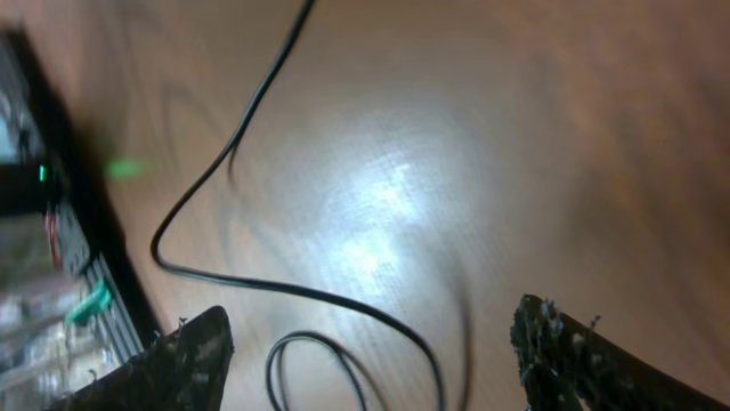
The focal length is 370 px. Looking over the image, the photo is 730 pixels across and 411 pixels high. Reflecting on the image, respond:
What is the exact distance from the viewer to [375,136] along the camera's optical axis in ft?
0.70

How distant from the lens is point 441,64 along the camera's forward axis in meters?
0.19

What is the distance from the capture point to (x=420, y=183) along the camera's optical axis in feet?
0.66

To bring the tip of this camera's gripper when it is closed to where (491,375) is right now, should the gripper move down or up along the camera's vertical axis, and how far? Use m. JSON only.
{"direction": "down", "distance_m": 0.056}

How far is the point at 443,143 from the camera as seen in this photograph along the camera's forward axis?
0.19 metres

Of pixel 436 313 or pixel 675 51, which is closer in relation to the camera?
pixel 675 51

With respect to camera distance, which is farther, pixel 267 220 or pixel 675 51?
pixel 267 220

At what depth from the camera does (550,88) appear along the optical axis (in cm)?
16.5

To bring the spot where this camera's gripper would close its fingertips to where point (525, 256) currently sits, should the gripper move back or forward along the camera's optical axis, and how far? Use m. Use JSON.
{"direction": "forward", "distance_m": 0.084}

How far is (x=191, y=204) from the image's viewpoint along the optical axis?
0.31 meters

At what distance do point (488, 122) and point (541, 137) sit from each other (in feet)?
0.08

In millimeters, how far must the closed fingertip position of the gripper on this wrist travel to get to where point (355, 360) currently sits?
161

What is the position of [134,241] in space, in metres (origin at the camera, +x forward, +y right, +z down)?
(0.363, -0.225, 0.037)

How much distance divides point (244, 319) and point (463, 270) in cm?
18.4

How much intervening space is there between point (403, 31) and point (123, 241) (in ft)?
1.13

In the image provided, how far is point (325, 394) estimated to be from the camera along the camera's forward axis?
25.9 cm

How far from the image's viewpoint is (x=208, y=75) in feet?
0.91

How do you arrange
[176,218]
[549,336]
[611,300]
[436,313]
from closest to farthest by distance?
[549,336] < [611,300] < [436,313] < [176,218]

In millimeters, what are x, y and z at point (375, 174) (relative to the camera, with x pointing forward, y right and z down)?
(216, 8, -17)

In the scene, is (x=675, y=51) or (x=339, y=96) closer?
(x=675, y=51)

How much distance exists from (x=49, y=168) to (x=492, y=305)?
437mm

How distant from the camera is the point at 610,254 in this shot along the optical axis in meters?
0.16

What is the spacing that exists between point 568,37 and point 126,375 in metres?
0.19

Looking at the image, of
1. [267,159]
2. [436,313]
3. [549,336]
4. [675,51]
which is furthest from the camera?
[267,159]

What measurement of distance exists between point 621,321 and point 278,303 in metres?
0.21

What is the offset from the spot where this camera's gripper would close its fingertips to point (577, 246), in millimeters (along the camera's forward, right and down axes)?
(72, 98, -16)

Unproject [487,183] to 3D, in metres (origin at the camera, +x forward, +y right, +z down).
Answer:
(0.184, 0.063, -0.010)
